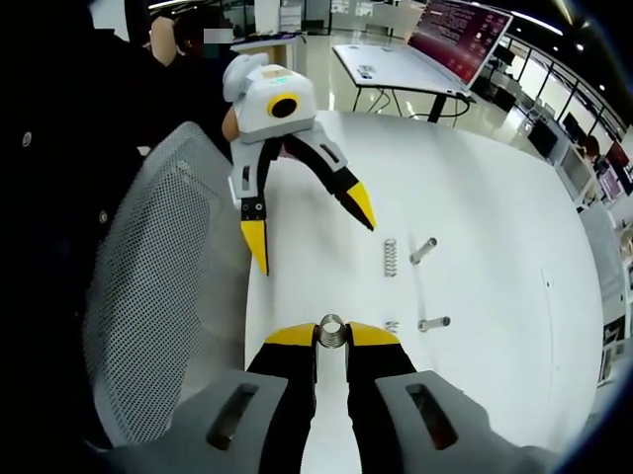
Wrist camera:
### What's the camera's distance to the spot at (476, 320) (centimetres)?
Depth: 22.7cm.

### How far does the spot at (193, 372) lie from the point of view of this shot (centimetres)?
Somewhere near 16.2cm.

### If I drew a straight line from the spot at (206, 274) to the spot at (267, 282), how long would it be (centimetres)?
Somewhere around 8.3cm.

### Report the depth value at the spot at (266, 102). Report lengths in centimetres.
Depth: 13.5cm.

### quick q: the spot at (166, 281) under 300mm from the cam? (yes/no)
yes

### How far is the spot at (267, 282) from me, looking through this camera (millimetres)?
I'd estimate 258mm.

